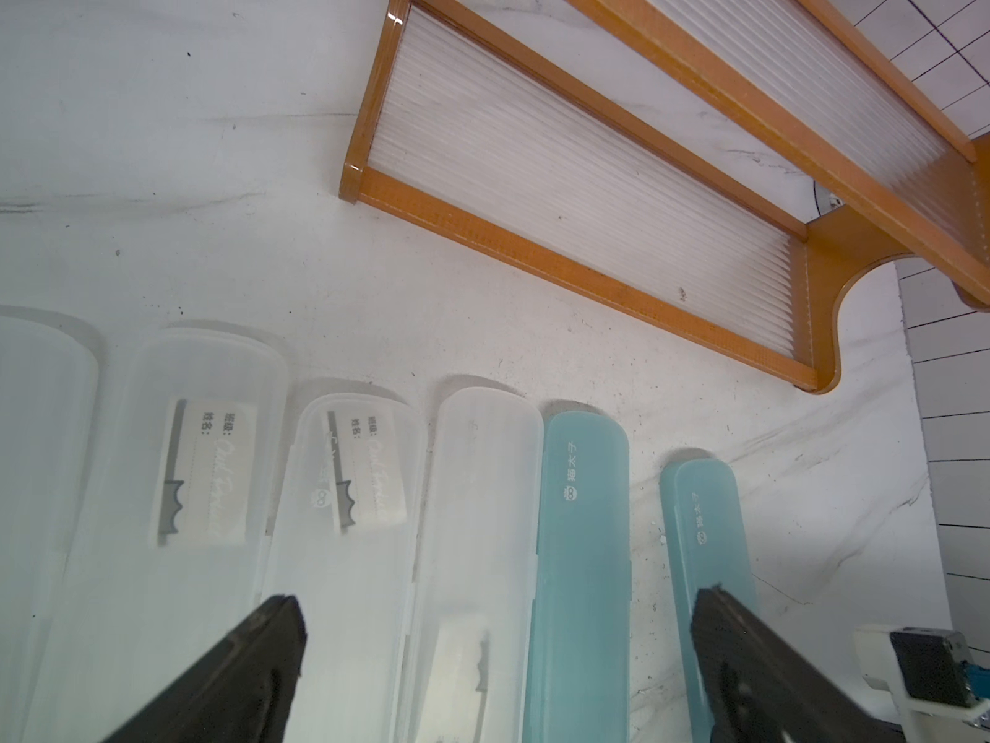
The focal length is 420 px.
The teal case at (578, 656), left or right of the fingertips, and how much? right 2.5 in
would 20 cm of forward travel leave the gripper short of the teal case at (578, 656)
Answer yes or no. no
